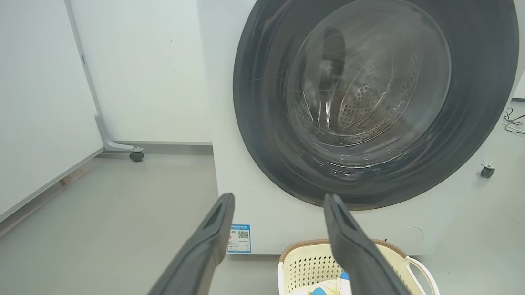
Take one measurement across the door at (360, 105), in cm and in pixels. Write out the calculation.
Real span ≈ 47.0 cm
Opposite edges: (234, 105), (505, 105)
Apparent span = 505 − 234 = 271 px
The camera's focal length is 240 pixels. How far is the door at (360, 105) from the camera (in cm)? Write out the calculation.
Depth = focal length × real span / apparent span = 240 × 47.0 / 271 = 41.6 cm
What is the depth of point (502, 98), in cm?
38.6
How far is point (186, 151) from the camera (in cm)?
123.9
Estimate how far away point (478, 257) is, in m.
0.67
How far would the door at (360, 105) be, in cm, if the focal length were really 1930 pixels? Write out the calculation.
Depth = focal length × real span / apparent span = 1930 × 47.0 / 271 = 334.7 cm
